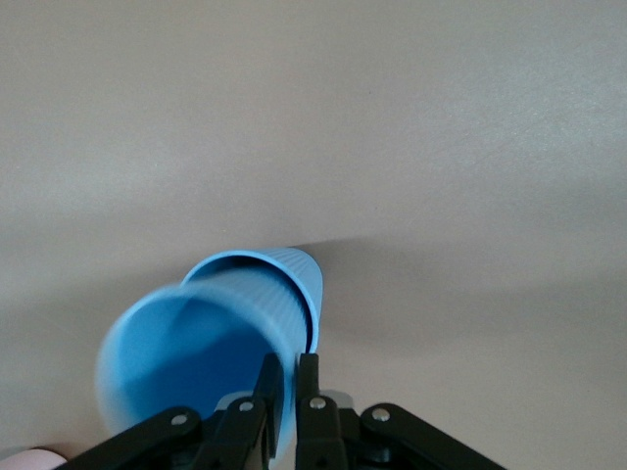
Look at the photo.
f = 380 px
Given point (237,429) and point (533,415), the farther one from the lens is point (533,415).
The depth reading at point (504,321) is 28 centimetres.
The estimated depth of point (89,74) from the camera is 33 centimetres.
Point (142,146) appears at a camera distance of 32 centimetres.
